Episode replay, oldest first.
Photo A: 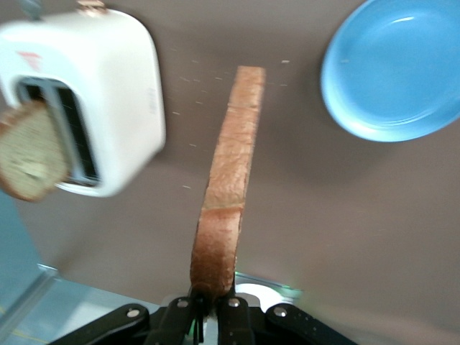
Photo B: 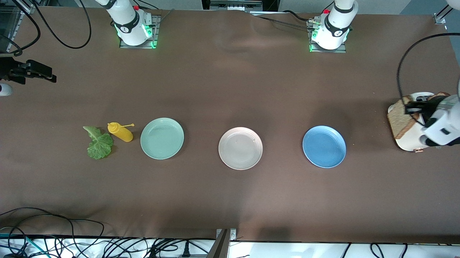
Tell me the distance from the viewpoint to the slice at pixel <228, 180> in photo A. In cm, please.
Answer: 12.8 cm
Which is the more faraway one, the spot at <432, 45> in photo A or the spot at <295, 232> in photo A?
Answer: the spot at <295, 232> in photo A
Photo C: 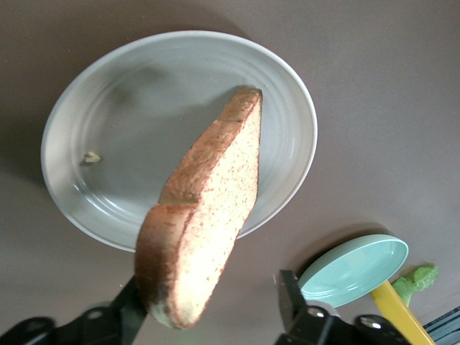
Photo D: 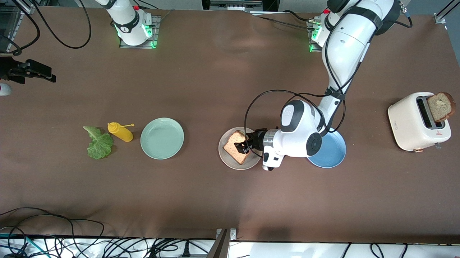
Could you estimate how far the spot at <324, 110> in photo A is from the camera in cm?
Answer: 42.6 cm
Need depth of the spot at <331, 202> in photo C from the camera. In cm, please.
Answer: 33.7 cm
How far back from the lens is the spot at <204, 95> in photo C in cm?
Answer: 19.4 cm
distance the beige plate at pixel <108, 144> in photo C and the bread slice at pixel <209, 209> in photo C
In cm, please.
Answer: 11.3 cm
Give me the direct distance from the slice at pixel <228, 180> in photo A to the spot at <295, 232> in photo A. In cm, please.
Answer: 48.7 cm
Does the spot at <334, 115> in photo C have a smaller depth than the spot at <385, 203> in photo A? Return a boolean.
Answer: true
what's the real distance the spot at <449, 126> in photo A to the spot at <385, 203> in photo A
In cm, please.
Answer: 15.9 cm
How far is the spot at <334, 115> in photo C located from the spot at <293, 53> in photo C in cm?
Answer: 7.6 cm
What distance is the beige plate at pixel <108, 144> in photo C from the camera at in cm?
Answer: 19.4 cm
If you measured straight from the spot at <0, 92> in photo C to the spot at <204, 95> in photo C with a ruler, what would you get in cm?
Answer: 12.2 cm
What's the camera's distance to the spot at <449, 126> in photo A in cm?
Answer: 40.2 cm
